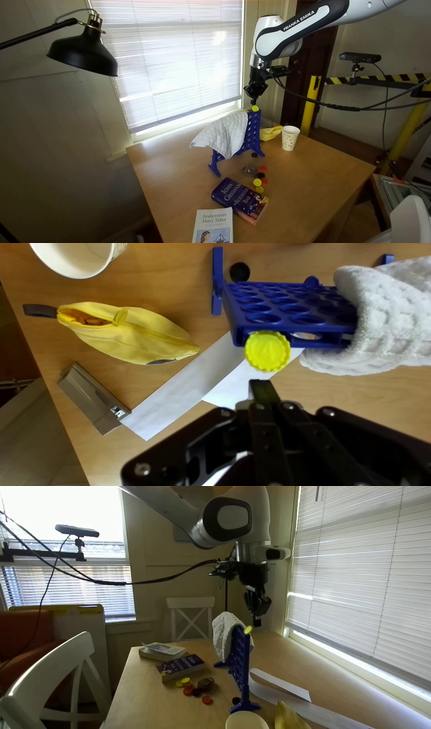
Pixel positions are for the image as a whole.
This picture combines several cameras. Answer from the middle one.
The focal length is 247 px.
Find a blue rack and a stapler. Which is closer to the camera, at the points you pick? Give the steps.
Blue rack: at (285, 317), depth: about 19.5 cm
Stapler: at (92, 396), depth: about 43.6 cm
Comparison: 19.5 < 43.6
Closer to the camera: blue rack
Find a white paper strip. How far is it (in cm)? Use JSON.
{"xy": [188, 388], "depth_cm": 47.2}
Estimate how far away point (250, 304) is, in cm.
22.6
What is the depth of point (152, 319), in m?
0.380
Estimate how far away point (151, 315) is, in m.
0.383
